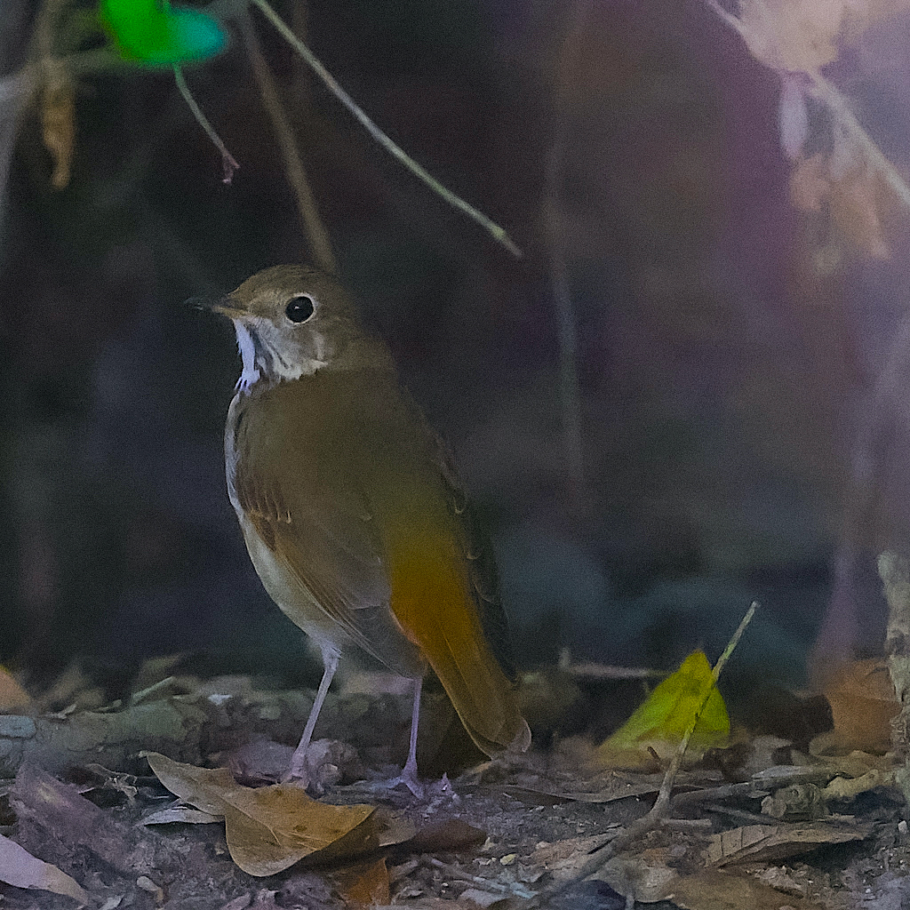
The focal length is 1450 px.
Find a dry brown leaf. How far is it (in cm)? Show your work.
Location: (269, 818)
Endpoints: (151, 767), (375, 847)
Apparent size = sqrt((375 - 151)**2 + (847 - 767)**2) = 238 px
Actual size ~ 6.3 cm
Depth = focal length * actual size / apparent size = 1450 * 6.3 / 238 = 38.4 cm
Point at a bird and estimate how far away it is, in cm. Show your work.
Location: (358, 508)
Endpoints: (257, 275), (486, 753)
Apparent size = sqrt((486 - 257)**2 + (753 - 275)**2) = 530 px
Actual size ~ 14.7 cm
Depth = focal length * actual size / apparent size = 1450 * 14.7 / 530 = 40.2 cm
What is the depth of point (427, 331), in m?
0.405
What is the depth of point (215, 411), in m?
0.411
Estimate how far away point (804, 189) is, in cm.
40.1
